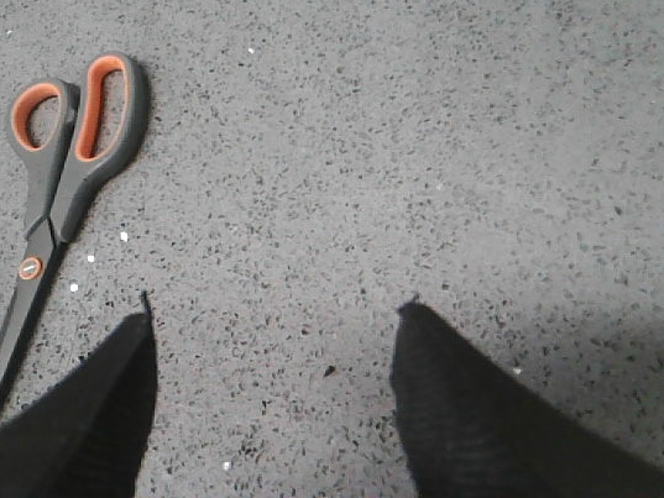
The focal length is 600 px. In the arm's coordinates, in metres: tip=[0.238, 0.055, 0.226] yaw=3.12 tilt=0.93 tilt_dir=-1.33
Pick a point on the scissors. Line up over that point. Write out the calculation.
Scissors: at (68, 173)
Spot straight below the gripper: (392, 431)
Gap right in the image ≈ -0.138 m
Gap up in the image ≈ 0.123 m
Image right, in the arm's axes = (cos(yaw), sin(yaw)) = (cos(3.12), sin(3.12)) = (-1.000, 0.022)
Image up, in the arm's axes = (-sin(yaw), cos(yaw)) = (-0.022, -1.000)
Move = gap right × image right + gap up × image up = -0.138 × (-1.000, 0.022) + 0.123 × (-0.022, -1.000) = (0.135, -0.126) m
New position = tip + move = (0.238, 0.055) + (0.135, -0.126) = (0.373, -0.071) m
Length of the move = √(0.135² + (-0.126)²) = 0.185 m
Already lined up (within 0.02 m)? 0.185 ≥ 0.02, so no
